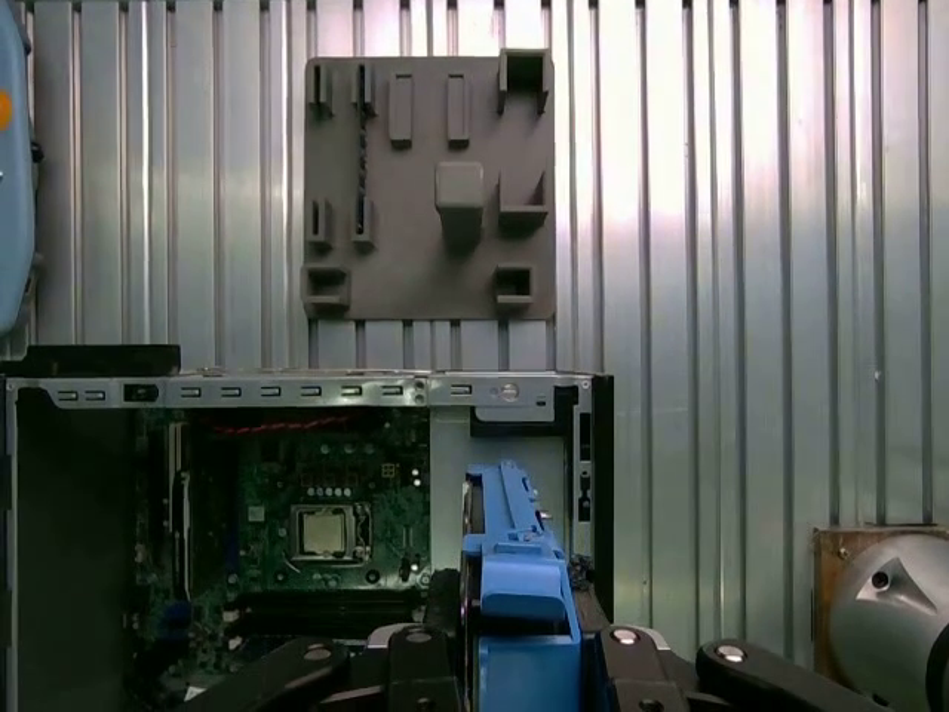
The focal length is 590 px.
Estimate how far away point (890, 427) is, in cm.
48.9
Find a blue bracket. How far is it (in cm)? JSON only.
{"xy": [528, 671], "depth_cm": 11.5}
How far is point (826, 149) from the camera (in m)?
0.490
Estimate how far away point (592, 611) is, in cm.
12.6
